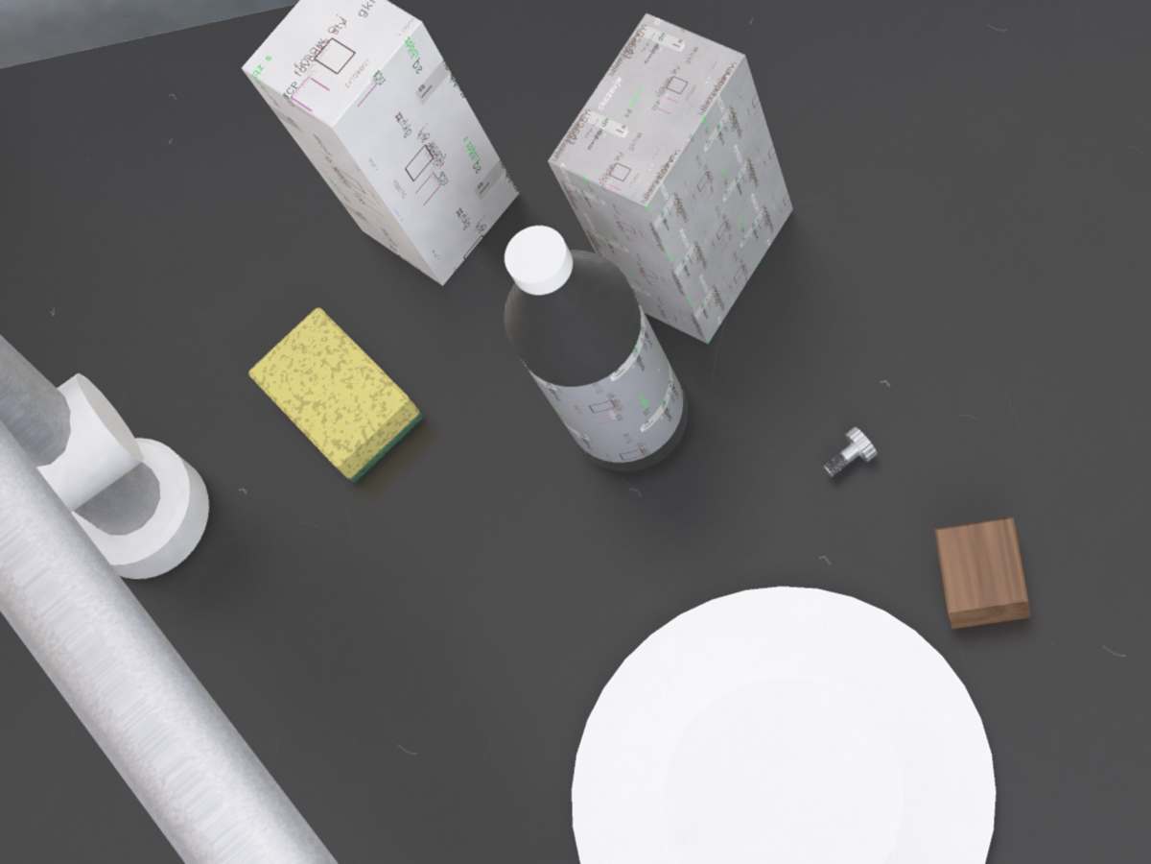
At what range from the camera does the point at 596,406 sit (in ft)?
3.38

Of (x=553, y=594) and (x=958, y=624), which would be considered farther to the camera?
(x=553, y=594)

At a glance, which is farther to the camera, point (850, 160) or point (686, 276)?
point (850, 160)

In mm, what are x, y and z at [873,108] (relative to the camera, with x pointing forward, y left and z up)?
(1164, -174, 189)

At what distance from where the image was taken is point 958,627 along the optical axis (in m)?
1.04

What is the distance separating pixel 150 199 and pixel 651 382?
0.40 meters

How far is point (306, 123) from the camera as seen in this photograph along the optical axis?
105.6cm

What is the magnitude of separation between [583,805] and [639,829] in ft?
0.10

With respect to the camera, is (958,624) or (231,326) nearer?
(958,624)

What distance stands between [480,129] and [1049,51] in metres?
0.33

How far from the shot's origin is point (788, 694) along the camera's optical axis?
104.5cm

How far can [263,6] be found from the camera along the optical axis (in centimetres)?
147.1

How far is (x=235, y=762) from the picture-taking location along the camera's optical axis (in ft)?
2.48

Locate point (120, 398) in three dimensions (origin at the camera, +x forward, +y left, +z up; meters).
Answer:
(1.218, 0.278, 0.020)

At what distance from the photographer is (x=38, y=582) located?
2.544ft

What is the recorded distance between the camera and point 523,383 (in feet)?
3.79

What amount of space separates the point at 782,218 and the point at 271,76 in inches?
11.92

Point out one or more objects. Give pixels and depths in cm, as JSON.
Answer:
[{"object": "sponge", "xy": [336, 395], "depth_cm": 114.8}, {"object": "block", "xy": [982, 573], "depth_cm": 101.4}]
